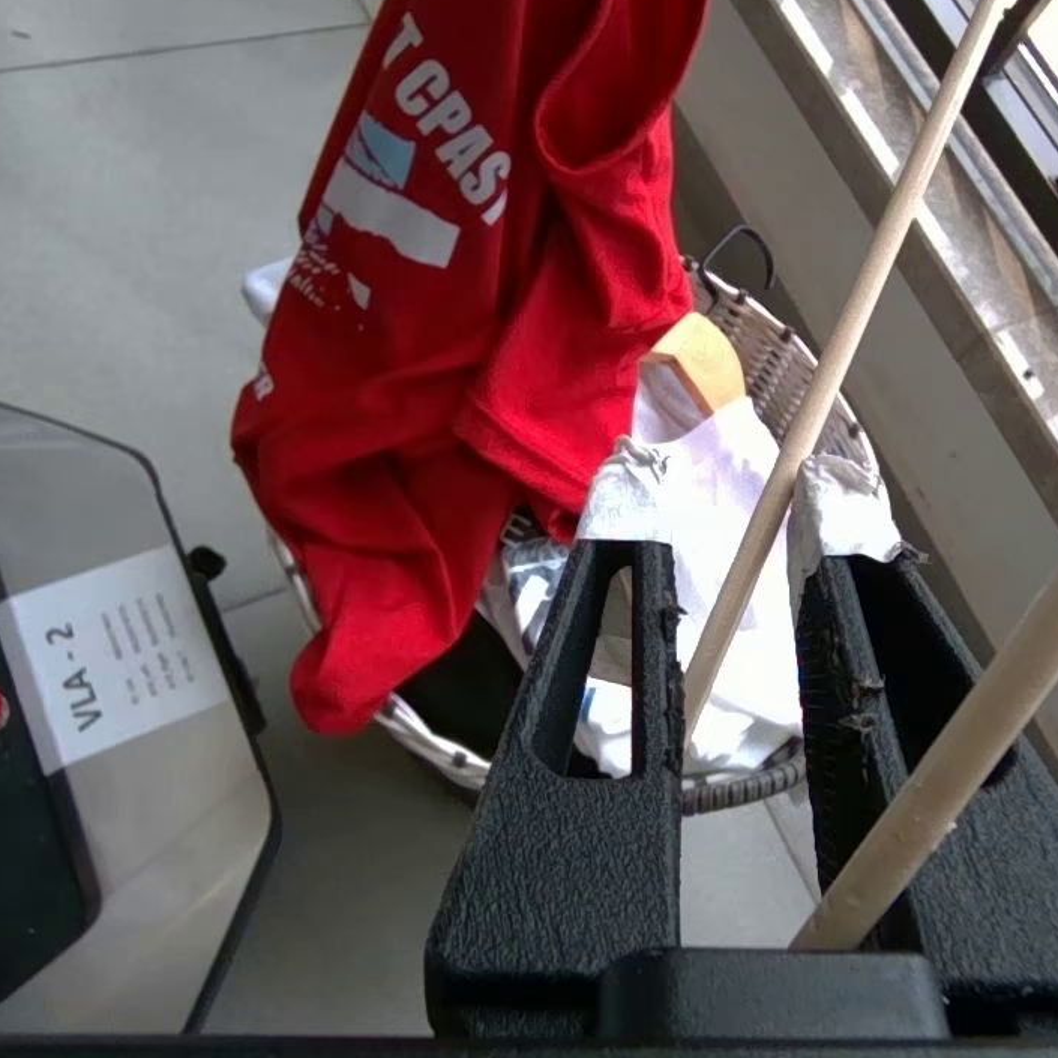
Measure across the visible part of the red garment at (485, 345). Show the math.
Actual size ≈ 18.1 cm
Edges: (287, 281), (631, 393)
Size in the image = √((631 - 287)² + (393 - 281)²) = 362 px
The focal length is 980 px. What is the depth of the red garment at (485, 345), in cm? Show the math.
Distance = focal length × actual size / size in the image = 980 × 18.1 / 362 = 49.0 cm
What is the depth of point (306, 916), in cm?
74.0
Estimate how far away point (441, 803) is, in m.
0.803
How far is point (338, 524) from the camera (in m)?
0.484
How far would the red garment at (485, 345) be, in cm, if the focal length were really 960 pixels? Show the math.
Distance = focal length × actual size / size in the image = 960 × 18.1 / 362 = 48.0 cm
